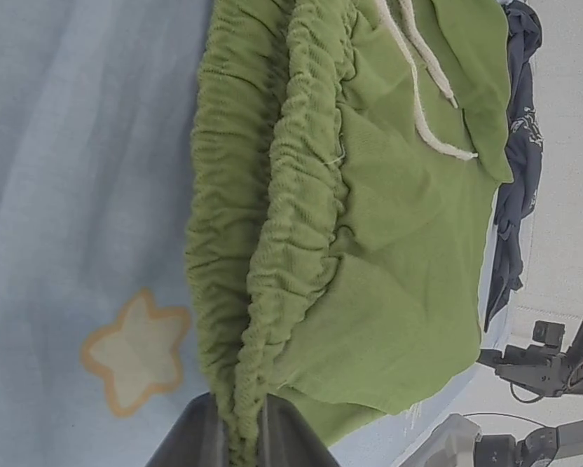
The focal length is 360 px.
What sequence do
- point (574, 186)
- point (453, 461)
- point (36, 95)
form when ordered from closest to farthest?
point (36, 95), point (453, 461), point (574, 186)

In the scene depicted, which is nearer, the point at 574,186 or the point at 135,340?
the point at 135,340

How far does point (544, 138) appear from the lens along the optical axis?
2.999ft

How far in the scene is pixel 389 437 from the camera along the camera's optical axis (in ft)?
0.896

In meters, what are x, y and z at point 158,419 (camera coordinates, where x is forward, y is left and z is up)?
(0.099, 0.039, -0.057)

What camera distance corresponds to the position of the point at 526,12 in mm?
557

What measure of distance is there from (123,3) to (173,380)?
107mm

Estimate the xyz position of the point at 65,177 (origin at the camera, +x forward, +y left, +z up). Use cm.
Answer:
(7.1, 5.0, 1.2)

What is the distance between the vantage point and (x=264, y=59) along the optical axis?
95 mm

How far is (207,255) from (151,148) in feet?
0.104

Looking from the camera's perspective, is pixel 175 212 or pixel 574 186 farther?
pixel 574 186

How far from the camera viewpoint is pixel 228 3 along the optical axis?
8.9cm

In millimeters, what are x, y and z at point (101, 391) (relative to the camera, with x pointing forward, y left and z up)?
(83, 48, -42)

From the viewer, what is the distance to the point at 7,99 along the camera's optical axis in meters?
0.058

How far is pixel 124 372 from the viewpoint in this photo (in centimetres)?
8.9

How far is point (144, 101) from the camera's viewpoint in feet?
0.277

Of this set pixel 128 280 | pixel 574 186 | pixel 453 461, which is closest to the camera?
pixel 128 280

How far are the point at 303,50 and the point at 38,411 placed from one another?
0.114m

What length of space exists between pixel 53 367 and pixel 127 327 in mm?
22

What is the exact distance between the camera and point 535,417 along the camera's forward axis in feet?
2.600

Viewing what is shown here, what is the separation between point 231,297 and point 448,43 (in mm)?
205

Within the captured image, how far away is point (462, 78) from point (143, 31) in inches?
8.90
